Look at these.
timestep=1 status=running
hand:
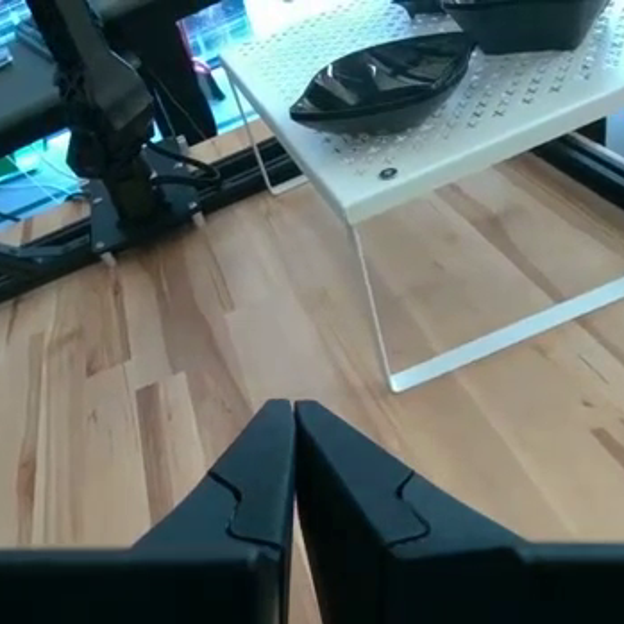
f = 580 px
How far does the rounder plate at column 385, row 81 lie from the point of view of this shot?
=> around 31.4 cm
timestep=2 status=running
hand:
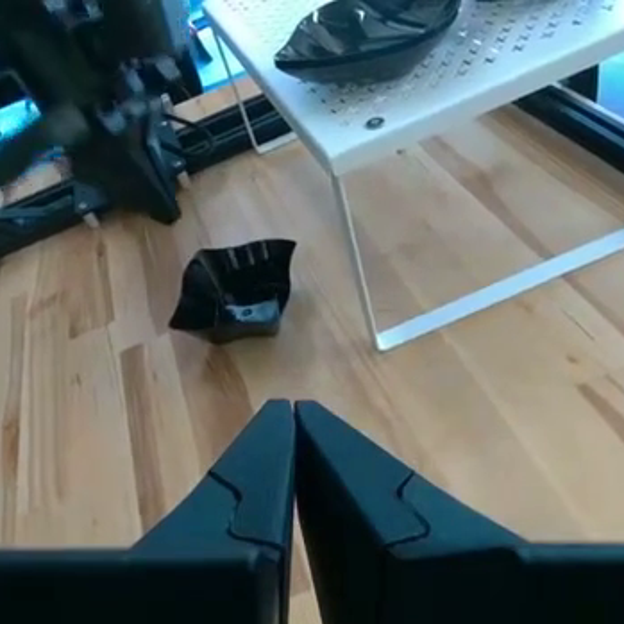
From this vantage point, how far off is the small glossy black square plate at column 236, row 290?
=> around 44.3 cm
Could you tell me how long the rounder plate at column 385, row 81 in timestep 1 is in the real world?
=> around 9.3 cm
